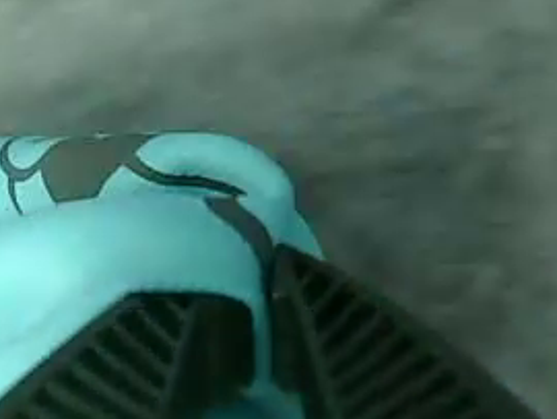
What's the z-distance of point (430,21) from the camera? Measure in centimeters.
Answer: ~25.0 centimeters
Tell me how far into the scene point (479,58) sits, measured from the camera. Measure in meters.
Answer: ~0.248 meters
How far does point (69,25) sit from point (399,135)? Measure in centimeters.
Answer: ~9.9 centimeters
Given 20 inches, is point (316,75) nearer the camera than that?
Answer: yes
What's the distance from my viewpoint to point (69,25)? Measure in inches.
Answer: ~10.4 inches
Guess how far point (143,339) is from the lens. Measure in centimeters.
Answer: ~11.1 centimeters
